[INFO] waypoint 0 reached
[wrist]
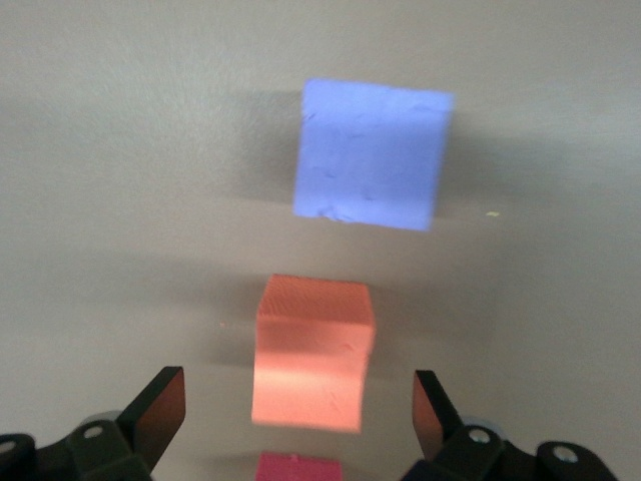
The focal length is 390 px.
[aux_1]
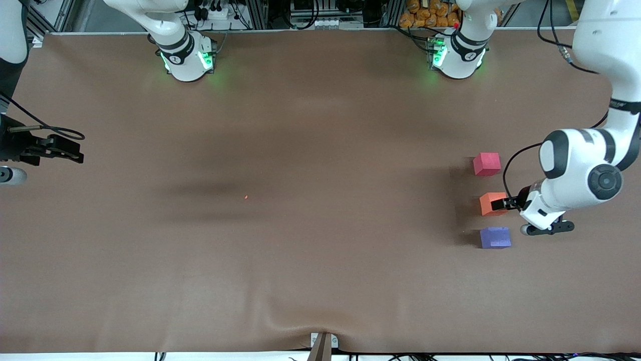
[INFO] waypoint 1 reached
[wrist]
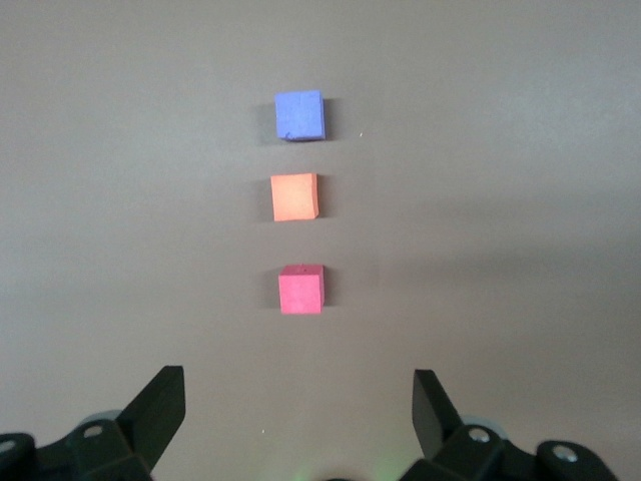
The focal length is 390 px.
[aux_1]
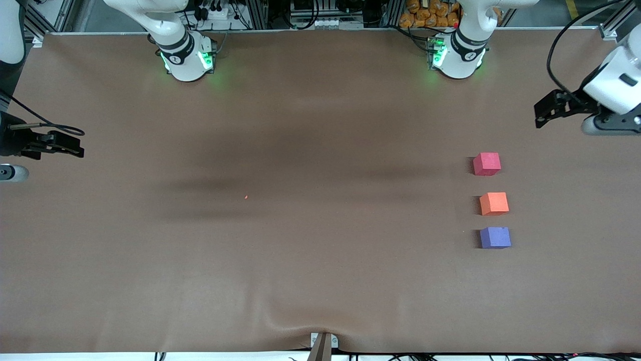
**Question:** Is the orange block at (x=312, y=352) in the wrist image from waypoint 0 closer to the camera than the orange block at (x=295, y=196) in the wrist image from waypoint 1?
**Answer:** Yep.

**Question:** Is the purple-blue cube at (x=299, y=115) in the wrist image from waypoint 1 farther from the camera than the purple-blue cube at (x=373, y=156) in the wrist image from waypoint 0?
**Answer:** Yep.

